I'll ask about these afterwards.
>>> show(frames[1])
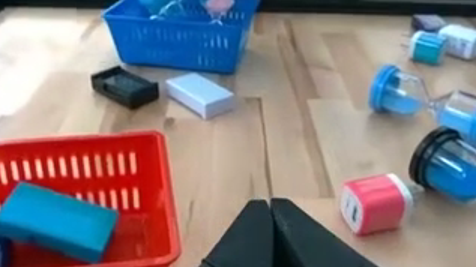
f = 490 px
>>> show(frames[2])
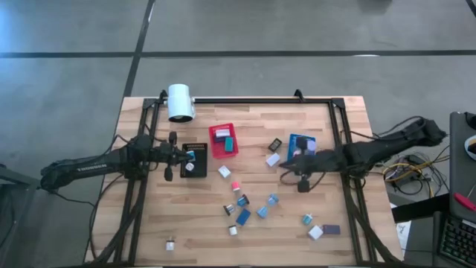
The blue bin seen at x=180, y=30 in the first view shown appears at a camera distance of 20 inches.
